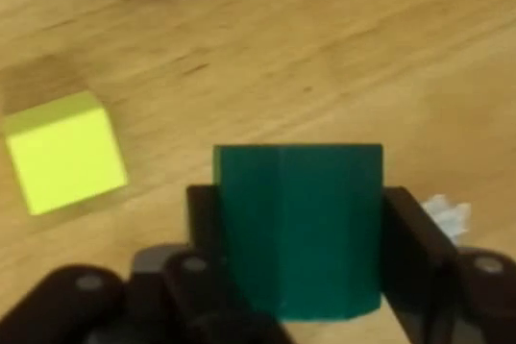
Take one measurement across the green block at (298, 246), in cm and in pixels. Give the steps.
Real size ≈ 3.9 cm
Edges: (298, 144), (298, 321)
Apparent size = 321 − 144 = 177 px
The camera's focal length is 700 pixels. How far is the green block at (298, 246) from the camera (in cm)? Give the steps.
Depth = focal length × real size ÷ apparent size = 700 × 3.9 ÷ 177 = 15.4 cm
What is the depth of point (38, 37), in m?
0.26
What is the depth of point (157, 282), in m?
0.13
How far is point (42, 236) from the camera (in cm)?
27.0
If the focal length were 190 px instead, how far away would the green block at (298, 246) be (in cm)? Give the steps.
Depth = focal length × real size ÷ apparent size = 190 × 3.9 ÷ 177 = 4.2 cm
